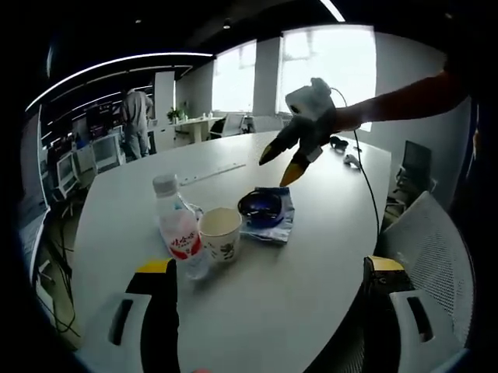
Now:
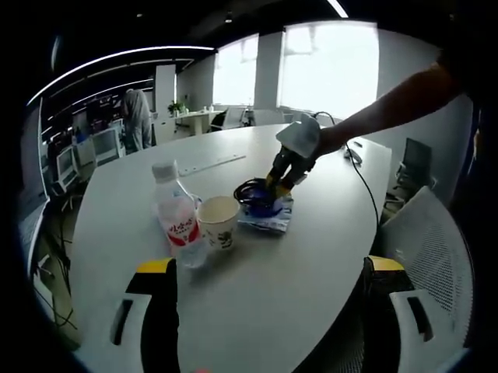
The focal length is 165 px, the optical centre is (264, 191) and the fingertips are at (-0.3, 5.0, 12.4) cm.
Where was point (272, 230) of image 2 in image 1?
[274, 240]
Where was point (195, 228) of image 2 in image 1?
[197, 241]
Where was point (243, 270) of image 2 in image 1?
[246, 281]
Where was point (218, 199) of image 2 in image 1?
[219, 211]
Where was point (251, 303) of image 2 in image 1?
[254, 313]
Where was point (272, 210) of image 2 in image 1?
[274, 220]
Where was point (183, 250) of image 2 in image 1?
[185, 263]
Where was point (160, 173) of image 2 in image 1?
[161, 188]
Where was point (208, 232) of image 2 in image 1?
[210, 245]
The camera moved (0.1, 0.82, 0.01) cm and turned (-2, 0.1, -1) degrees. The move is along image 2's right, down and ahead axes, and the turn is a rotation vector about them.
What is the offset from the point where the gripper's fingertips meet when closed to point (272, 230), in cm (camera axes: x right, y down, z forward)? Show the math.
Match in image 1: (274, 240)
Lens distortion: small
With the camera's turn undone = (274, 240) rotated by (2, -0.1, 1) degrees = (273, 234)
Shift in y = 234 - 230 = 4 px, too small to triangulate
Depth ~ 32.2 cm
Right of the camera ~ 1.5 cm
Down from the camera ~ 7.8 cm
Offset = (right, down, depth) - fingertips = (1.5, 7.8, 32.2) - (-0.3, 5.0, 12.4) = (1.8, 2.8, 19.8) cm
Between the fingers? no
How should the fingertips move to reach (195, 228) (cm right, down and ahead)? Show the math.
Match in image 1: (197, 241)
Lens distortion: small
With the camera's turn undone = (197, 241) rotated by (2, -0.1, 1) degrees = (197, 234)
Shift in y = 234 - 228 = 6 px, too small to triangulate
Depth ~ 20.8 cm
Right of the camera ~ -9.5 cm
Down from the camera ~ 5.2 cm
Offset = (right, down, depth) - fingertips = (-9.5, 5.2, 20.8) - (-0.3, 5.0, 12.4) = (-9.2, 0.2, 8.4) cm
Between the fingers? no
